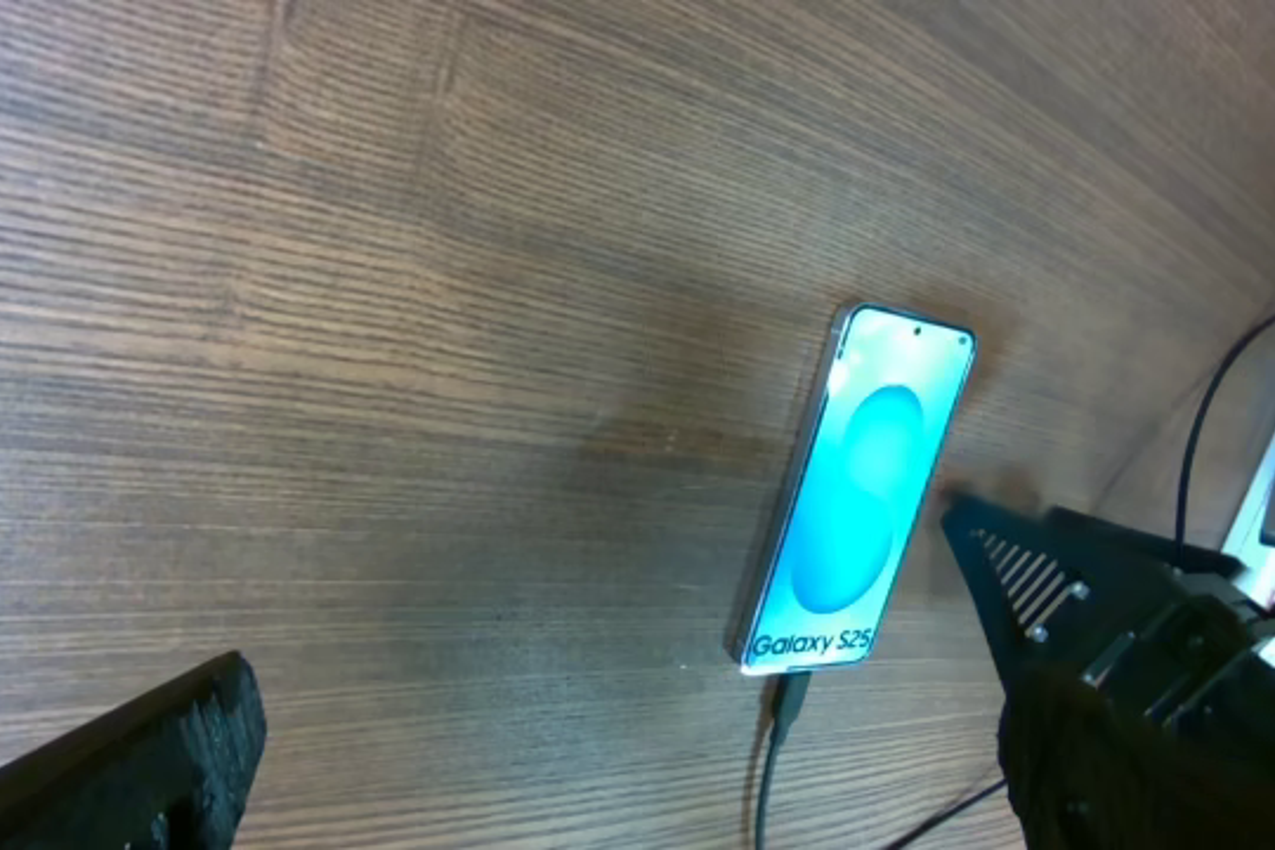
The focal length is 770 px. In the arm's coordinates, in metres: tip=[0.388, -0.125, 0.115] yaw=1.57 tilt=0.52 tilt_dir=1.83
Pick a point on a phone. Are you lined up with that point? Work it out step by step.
Phone: pixel (896, 364)
Going straight down, the gripper lands at: (402, 415)
Error right in the image ~ 0.171 m
Error up in the image ~ -0.003 m
Image right, in the arm's axes = (cos(yaw), sin(yaw)) = (cos(1.57), sin(1.57)) = (0.001, 1.000)
Image up, in the arm's axes = (-sin(yaw), cos(yaw)) = (-1.000, 0.001)
Move = error right * image right + error up * image up = 0.171 * (0.001, 1.000) + (-0.003) * (-1.000, 0.001) = (0.003, 0.171) m
Target = tip + move = (0.388, -0.125) + (0.003, 0.171) = (0.391, 0.046) m
Length of the move = sqrt(0.003**2 + 0.171**2) = 0.171 m
Lined up (within 0.02 m)? 0.171 >= 0.02, so no
